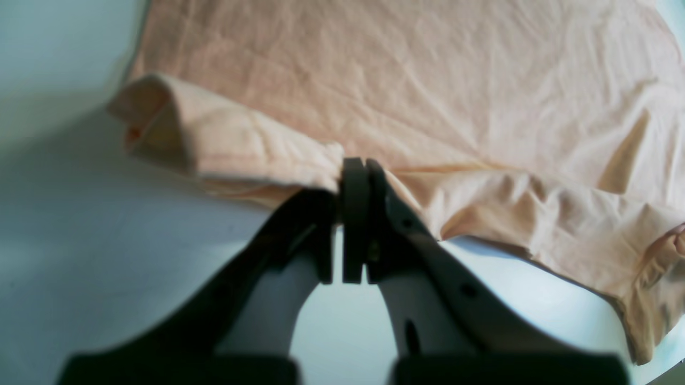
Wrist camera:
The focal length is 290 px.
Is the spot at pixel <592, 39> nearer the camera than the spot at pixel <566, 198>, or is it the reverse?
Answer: the spot at pixel <566, 198>
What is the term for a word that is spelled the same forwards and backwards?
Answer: Such a word is called a palindrome.
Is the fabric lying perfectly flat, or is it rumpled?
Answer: Rumpled, with raised folds
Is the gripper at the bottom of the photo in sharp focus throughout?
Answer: No, its nearest parts at the bottom of the photo are blurred.
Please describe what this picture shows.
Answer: A black gripper is holding the edge of a beige piece of fabric above a pale, smooth surface.
